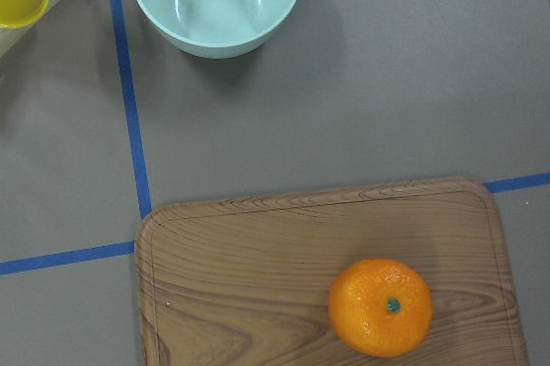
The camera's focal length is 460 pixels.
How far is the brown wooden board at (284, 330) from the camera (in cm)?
36.7
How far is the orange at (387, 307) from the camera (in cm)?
31.0
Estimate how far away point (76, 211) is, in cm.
38.3
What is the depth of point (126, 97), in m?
0.402
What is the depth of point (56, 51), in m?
0.407
